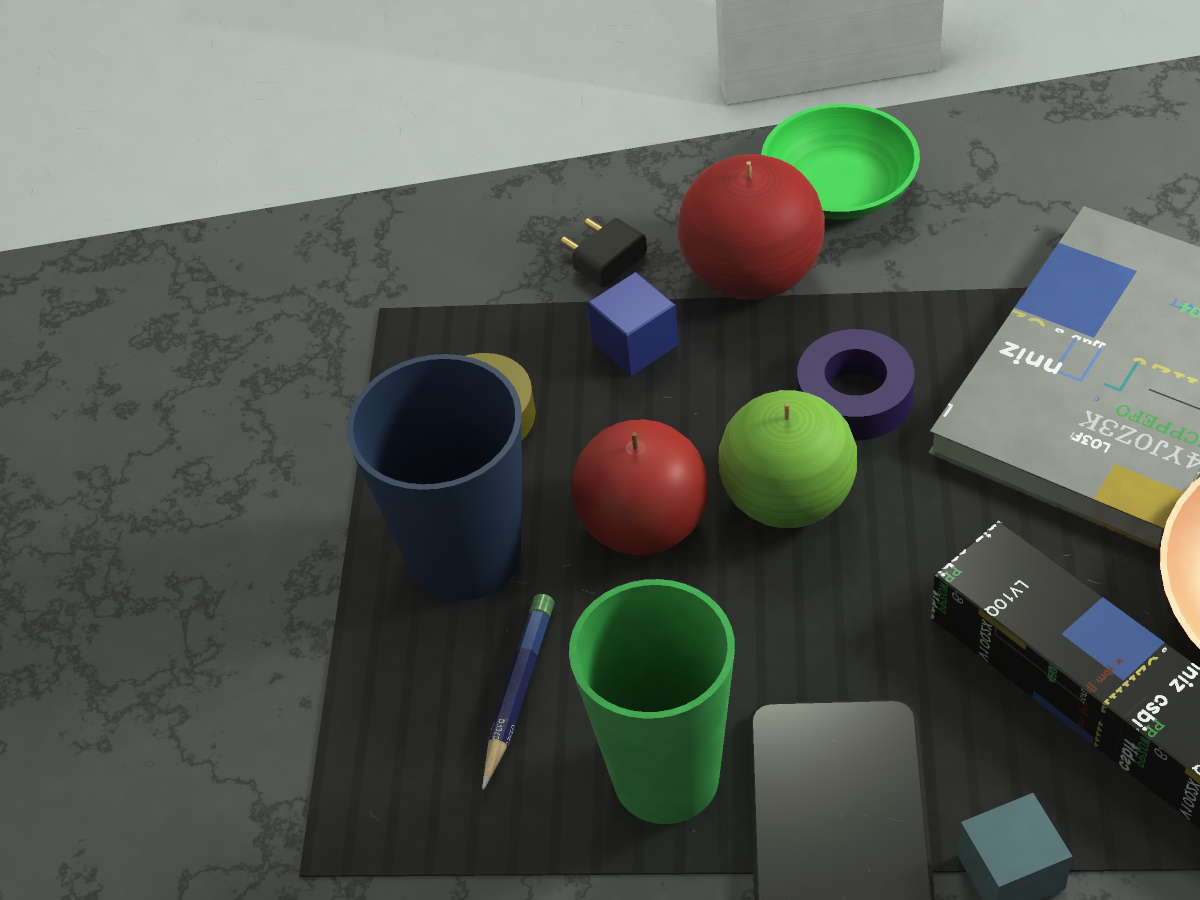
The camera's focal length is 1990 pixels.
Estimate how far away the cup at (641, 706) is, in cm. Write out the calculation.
Physical span ≈ 6.2 cm
Endpoints: (592, 724), (731, 675)
Apparent span = √((731 − 592)² + (724 − 675)²) = 147 px
Distance = focal length × physical span / apparent span = 1990 × 6.2 / 147 = 83.9 cm
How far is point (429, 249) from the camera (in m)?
1.136
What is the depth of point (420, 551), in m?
0.942
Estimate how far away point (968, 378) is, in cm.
101.7
